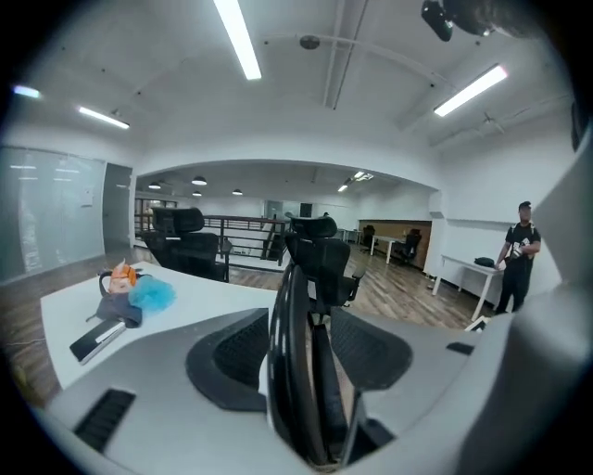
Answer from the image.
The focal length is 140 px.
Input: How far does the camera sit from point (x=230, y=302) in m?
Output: 0.4
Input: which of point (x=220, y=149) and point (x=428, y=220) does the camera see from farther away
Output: point (x=428, y=220)
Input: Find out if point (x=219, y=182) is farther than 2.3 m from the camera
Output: Yes
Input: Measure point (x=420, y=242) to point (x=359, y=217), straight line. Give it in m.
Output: 2.5
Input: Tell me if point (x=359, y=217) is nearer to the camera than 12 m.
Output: Yes
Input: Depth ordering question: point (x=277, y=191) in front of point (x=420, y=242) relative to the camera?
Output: No
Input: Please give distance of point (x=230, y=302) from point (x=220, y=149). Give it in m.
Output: 3.3
